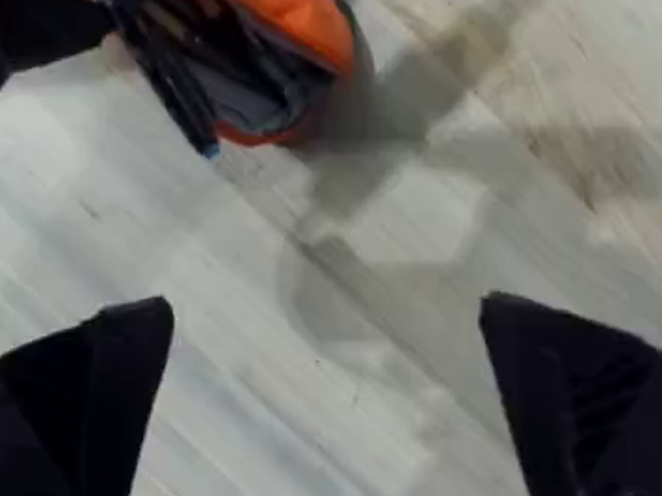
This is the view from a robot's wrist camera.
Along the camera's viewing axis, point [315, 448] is 0.436 metres out.
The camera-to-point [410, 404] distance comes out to 0.423 metres.
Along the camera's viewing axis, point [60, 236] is 0.431 metres out.
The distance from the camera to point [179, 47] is 0.367 metres.
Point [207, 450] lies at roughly 0.445 metres from the camera.
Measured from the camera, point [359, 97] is 0.394 metres away.
